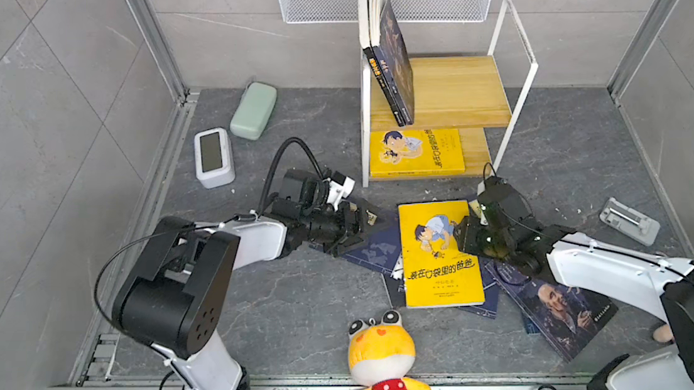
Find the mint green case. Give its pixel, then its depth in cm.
(252, 112), 115.4 cm
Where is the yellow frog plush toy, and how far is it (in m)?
(380, 351), 0.747 m
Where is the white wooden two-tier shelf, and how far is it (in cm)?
(465, 93), 93.6 cm
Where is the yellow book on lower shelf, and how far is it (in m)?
(421, 151), 1.043 m
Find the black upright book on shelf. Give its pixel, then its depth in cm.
(380, 31), 75.4 cm
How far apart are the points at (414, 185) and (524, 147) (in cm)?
29.8
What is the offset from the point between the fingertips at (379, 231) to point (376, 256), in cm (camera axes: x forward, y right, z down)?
1.5, -0.6, 5.3
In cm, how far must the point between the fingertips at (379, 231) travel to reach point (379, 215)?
5.8
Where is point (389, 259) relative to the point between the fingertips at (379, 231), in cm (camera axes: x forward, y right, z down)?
0.2, 2.0, 5.6
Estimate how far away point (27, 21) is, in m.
0.74
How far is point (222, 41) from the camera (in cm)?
114.7
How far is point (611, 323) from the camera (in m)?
0.83
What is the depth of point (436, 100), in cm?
92.6
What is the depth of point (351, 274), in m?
0.91
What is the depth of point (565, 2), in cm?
108.0
